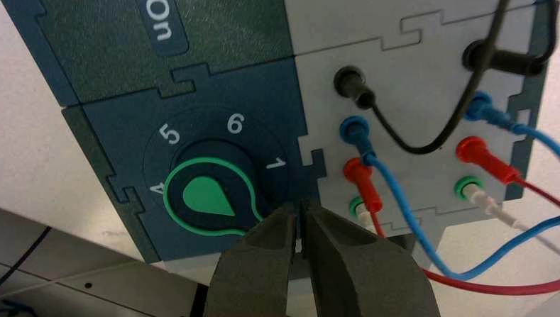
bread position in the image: Not in the image
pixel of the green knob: column 208, row 197
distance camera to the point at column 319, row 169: 6.1 inches
